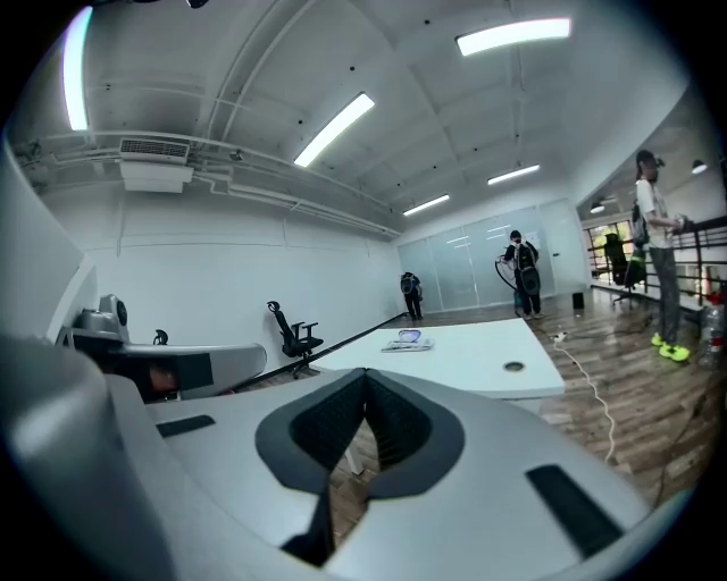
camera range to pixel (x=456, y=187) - 4.15 m.
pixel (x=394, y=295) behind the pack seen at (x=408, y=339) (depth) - 4.40 m.
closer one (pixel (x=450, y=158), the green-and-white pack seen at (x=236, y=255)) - Can't see any green-and-white pack.
